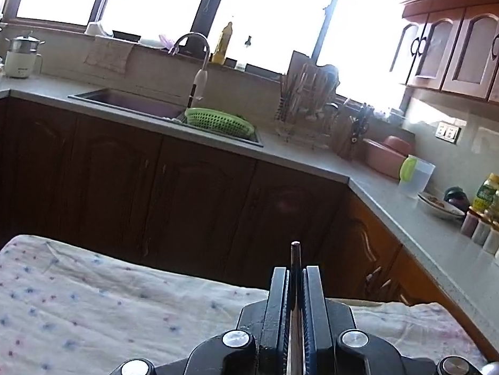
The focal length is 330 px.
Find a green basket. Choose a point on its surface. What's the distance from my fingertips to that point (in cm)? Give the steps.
Where the fingertips would meet: at (291, 278), depth ≈ 13.1 cm
Green basket: at (202, 117), depth ≈ 120.2 cm
Ahead = object depth - fingertip depth = 120.2 - 13.1 = 107.1 cm
Right of the fingertips ≈ -34.0 cm
Down from the fingertips ≈ -31.9 cm
Distance = √(ahead² + right² + down²) = √(107.1² + (-34.0)² + (-31.9)²) = 116.8 cm
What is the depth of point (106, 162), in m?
1.064
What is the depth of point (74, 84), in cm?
123.3
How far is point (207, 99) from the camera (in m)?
1.539
